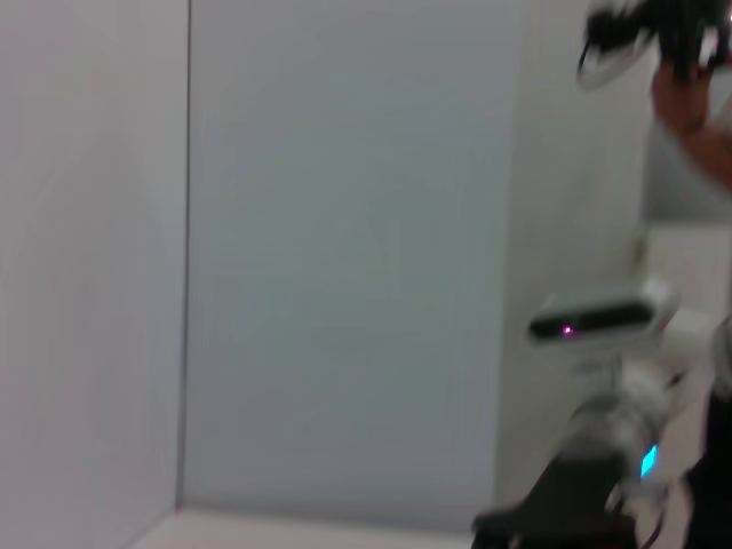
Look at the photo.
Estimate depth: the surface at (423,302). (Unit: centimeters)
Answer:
86.4 centimeters
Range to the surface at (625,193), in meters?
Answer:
1.779 meters
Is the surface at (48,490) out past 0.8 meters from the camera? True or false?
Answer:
false
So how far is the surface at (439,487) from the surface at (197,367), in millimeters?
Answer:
341 millimeters
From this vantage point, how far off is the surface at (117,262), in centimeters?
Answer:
72.5 centimeters
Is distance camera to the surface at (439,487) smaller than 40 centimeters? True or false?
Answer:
false
